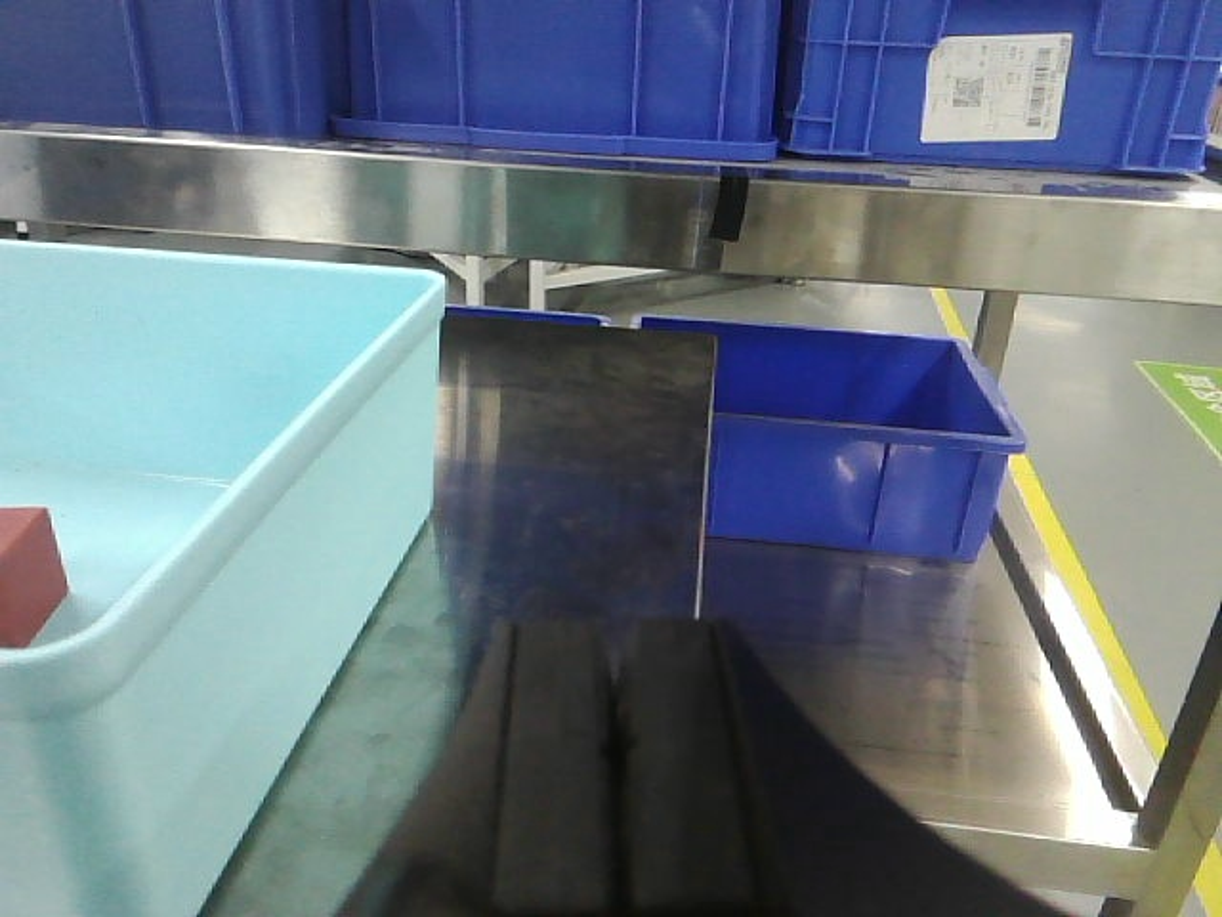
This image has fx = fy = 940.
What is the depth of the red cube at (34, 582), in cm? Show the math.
Actual span ≈ 4.4 cm
Opposite edges: (34, 509), (34, 637)
Span in the image = 637 - 509 = 128 px
Depth = focal length * actual span / span in the image = 940 * 4.4 / 128 = 32.3 cm
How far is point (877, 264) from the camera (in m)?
0.589
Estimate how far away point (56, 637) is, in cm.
32.5
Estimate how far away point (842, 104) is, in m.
0.742
